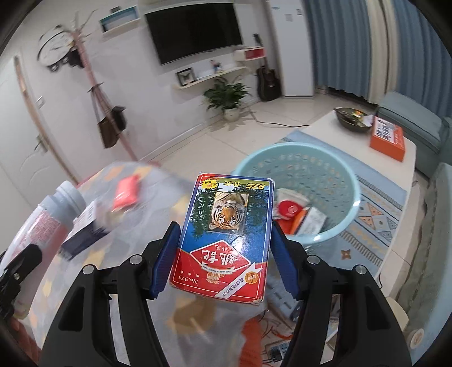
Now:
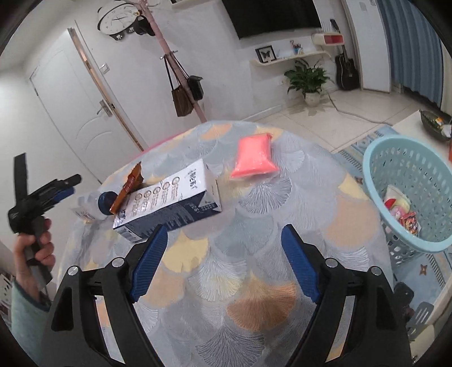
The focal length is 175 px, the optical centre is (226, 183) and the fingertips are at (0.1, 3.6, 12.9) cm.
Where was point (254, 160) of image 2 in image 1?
[123, 196]
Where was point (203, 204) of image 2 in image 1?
[95, 229]
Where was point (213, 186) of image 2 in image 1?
[103, 217]
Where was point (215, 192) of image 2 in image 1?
[104, 220]
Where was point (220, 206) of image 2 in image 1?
[107, 230]
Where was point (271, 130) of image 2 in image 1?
[144, 169]
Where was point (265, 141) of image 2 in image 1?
[131, 181]
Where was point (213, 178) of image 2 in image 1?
[104, 211]
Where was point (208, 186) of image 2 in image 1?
[98, 217]
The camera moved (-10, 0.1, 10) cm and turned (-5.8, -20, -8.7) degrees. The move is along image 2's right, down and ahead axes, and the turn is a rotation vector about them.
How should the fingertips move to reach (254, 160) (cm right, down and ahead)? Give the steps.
Same point in image 1: (123, 196)
Lens distortion: too large to triangulate
Depth: about 18.5 cm
Right of the camera = (x - centre x) * depth / focal length = (254 - 226) * 18.5 / 175 = 3.0 cm
Down from the camera = (y - centre y) * depth / focal length = (160 - 183) * 18.5 / 175 = -2.4 cm
From the fingertips = (right, down, depth) - fingertips = (3.0, -2.4, 18.5) - (0.1, 3.6, 12.9) = (2.9, -6.0, 5.6) cm
Between the fingers? no
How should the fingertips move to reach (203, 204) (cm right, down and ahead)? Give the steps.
Same point in image 1: (95, 229)
Lens distortion: too large to triangulate
Depth: about 16.8 cm
Right of the camera = (x - centre x) * depth / focal length = (203 - 226) * 16.8 / 175 = -2.2 cm
Down from the camera = (y - centre y) * depth / focal length = (204 - 183) * 16.8 / 175 = 2.0 cm
From the fingertips = (right, down, depth) - fingertips = (-2.2, 2.0, 16.8) - (0.1, 3.6, 12.9) = (-2.3, -1.6, 3.9) cm
Between the fingers? no
